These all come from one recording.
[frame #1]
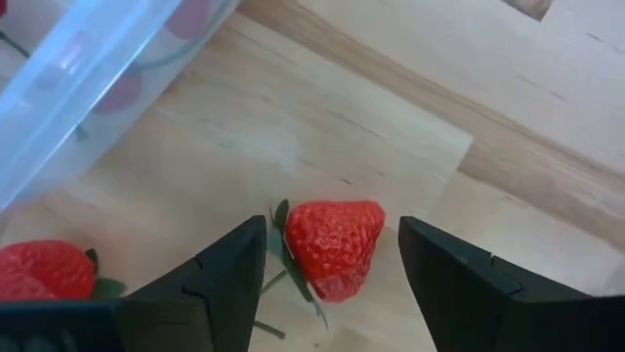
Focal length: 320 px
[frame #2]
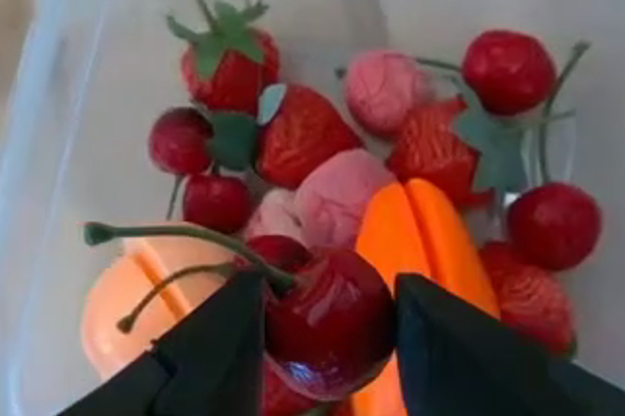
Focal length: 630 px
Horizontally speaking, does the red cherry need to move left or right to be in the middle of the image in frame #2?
left
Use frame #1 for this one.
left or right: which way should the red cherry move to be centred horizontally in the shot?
right
